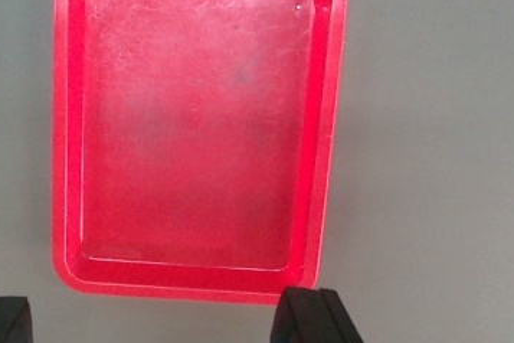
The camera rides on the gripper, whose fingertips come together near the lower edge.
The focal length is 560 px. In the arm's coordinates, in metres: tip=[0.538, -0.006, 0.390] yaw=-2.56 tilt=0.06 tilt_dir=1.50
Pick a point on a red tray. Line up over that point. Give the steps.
Red tray: at (197, 126)
Going straight down, the gripper lands at: (192, 120)
Error right in the image ≈ 0.006 m
Error up in the image ≈ -0.006 m
Image right, in the arm's axes = (cos(yaw), sin(yaw)) = (cos(-2.56), sin(-2.56)) = (-0.836, -0.549)
Image up, in the arm's axes = (-sin(yaw), cos(yaw)) = (0.549, -0.836)
Move = error right · image right + error up · image up = 0.006 · (-0.836, -0.549) + (-0.006) · (0.549, -0.836) = (-0.008, 0.002) m
Goal = tip + move = (0.538, -0.006) + (-0.008, 0.002) = (0.530, -0.004) m
Distance to move = √((-0.008)² + 0.002²) = 0.008 m
Lined up already (within 0.02 m)? 0.008 < 0.02, so yes
